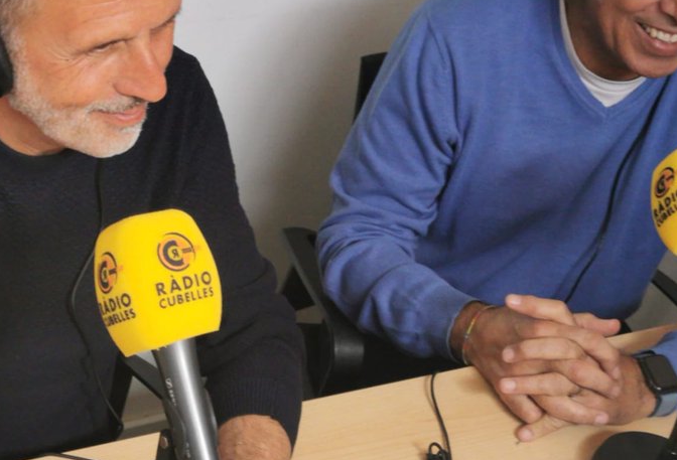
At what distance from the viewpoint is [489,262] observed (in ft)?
6.25

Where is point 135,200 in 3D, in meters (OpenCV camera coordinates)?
(-0.25, -0.04, 1.46)

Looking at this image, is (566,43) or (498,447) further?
(566,43)

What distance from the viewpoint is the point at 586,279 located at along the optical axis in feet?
6.38

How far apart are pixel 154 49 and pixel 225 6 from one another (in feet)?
3.05

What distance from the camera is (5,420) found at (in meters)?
1.48

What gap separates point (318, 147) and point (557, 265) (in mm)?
724

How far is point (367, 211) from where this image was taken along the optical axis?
5.84 feet

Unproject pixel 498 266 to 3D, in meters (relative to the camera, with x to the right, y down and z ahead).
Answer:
(0.25, 0.06, 1.91)

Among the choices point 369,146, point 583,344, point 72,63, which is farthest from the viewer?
point 369,146

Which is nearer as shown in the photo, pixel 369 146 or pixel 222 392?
pixel 222 392

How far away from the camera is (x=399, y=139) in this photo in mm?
1782

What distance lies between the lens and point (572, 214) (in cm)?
189

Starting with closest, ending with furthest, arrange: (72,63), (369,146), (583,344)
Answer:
(72,63) < (583,344) < (369,146)

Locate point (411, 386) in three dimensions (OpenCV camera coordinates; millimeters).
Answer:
(88, 189, 1479)

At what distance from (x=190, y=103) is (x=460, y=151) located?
49cm

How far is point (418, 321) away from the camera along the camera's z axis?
5.40 ft

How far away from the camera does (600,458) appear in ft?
4.65

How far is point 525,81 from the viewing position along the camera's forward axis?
1.80 metres

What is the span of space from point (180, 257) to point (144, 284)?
0.16ft

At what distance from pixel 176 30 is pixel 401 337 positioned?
0.79m

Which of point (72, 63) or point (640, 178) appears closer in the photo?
point (72, 63)

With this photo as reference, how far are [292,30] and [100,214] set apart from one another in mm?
968
